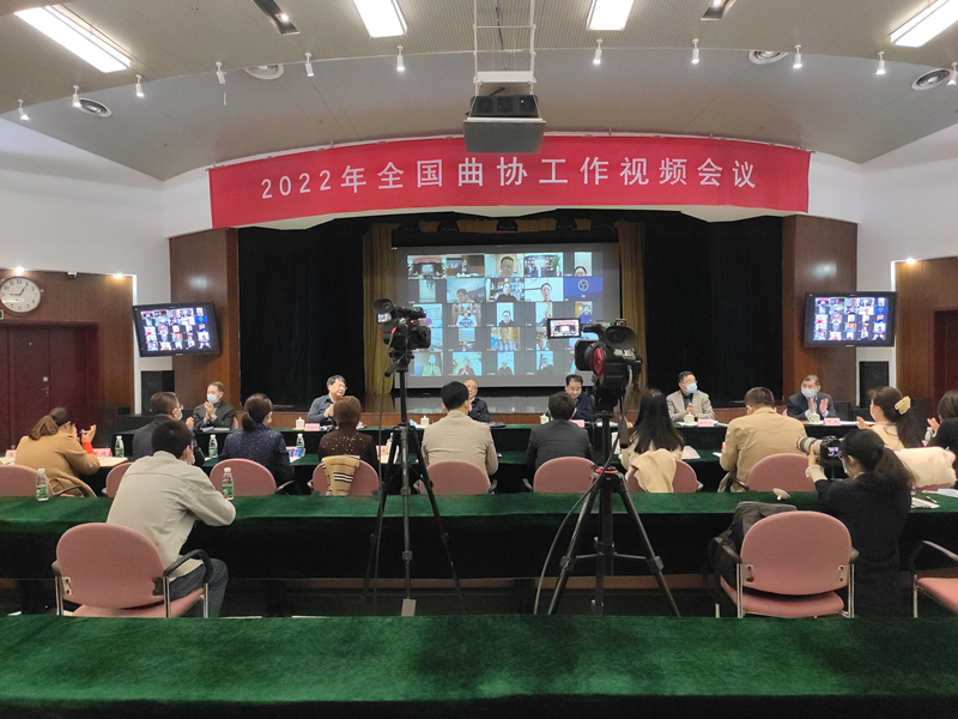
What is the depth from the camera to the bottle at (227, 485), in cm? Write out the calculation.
Edges: (227, 466), (227, 499)
Actual span across the view ≈ 18.7 cm
Span in pixels = 499 − 466 = 33 px
Focal length ≈ 720 px
Depth = focal length × actual span ÷ span in pixels = 720 × 18.7 ÷ 33 = 408.0 cm
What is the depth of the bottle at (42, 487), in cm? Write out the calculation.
Edges: (40, 468), (43, 501)
Actual span across the view ≈ 17.7 cm
Span in pixels = √((43 − 40)² + (501 − 468)²) = 33 px
Depth = focal length × actual span ÷ span in pixels = 720 × 17.7 ÷ 33 = 386.2 cm
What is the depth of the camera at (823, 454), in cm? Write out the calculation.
Edges: (797, 446), (840, 446)
Actual span across the view ≈ 20.0 cm
Span in pixels = 840 − 797 = 43 px
Depth = focal length × actual span ÷ span in pixels = 720 × 20.0 ÷ 43 = 334.9 cm
